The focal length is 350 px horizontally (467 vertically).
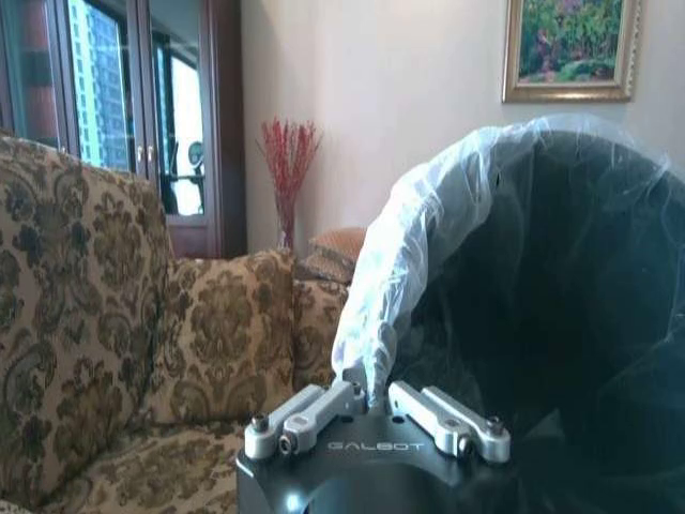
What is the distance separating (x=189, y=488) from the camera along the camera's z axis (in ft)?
2.322

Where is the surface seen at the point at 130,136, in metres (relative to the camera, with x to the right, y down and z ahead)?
(-1.364, -0.582, 2.150)

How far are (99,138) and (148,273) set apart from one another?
1607 millimetres

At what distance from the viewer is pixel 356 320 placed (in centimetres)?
19.5

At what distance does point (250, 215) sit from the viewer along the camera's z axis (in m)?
2.538

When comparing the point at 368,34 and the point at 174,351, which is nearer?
the point at 174,351

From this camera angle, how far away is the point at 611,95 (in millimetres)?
2231

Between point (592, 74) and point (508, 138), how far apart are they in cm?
264.6

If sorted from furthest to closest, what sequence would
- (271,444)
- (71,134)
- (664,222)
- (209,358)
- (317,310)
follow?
(71,134)
(317,310)
(209,358)
(664,222)
(271,444)

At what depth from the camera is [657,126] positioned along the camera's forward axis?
2223mm

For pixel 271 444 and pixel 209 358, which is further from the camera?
pixel 209 358

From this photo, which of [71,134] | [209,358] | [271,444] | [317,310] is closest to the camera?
[271,444]

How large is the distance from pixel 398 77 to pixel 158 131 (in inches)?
61.26

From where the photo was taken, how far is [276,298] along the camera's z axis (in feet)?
3.370

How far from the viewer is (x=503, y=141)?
0.208 metres

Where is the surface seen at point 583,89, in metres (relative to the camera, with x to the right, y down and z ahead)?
(1.535, -0.837, 2.248)

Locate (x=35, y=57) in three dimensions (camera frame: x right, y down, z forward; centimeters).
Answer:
(-198.6, -96.9, 219.3)

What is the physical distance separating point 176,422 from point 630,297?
0.969 m

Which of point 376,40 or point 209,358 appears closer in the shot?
point 209,358

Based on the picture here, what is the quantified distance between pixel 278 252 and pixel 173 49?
1558mm

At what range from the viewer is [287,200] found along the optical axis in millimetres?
2321

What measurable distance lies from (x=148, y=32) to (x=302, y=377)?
193.2 centimetres

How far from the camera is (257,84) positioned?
2438 millimetres
